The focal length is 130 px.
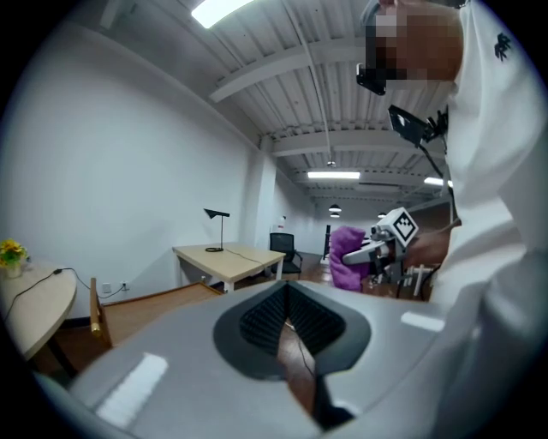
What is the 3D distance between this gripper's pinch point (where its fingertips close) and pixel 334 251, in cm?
19.6

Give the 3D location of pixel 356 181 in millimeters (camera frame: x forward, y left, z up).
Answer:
(3909, -2773, 1203)

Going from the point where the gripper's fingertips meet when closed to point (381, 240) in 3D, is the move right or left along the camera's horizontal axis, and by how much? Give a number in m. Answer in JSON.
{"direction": "right", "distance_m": 0.230}

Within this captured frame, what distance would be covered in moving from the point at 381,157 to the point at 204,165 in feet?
11.964

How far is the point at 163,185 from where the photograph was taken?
3.520ft

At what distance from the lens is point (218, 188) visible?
5.678 ft

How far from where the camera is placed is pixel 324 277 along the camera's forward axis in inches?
105.88

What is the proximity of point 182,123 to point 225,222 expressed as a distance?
1438 millimetres

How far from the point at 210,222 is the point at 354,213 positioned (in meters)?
5.403

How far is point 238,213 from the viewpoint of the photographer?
83.39 inches

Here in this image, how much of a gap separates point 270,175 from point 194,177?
1488mm

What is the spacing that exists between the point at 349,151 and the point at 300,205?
9.558 ft

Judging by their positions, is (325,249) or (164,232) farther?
(325,249)

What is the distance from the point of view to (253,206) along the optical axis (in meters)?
2.256

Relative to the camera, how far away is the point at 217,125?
5.083 feet

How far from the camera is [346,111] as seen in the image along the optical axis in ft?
4.951

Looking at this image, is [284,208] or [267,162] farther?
[284,208]

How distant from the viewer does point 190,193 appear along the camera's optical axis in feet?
4.455

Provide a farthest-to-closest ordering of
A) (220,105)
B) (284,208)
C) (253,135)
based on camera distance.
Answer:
(284,208)
(253,135)
(220,105)

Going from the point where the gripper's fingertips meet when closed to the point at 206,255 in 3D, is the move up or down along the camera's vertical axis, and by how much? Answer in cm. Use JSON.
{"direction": "down", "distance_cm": 32.3}

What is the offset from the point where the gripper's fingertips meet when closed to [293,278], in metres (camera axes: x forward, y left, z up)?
(2.360, -0.355, -1.208)

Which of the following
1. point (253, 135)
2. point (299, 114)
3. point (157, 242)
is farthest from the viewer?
point (253, 135)

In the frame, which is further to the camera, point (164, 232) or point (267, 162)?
point (267, 162)

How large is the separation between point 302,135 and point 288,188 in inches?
77.27

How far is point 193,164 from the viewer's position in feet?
4.405

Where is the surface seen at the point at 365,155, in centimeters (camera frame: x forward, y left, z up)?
(253.3, -212.8, 144.6)

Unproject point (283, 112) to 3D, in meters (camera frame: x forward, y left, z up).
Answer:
(1.788, -0.138, 1.712)
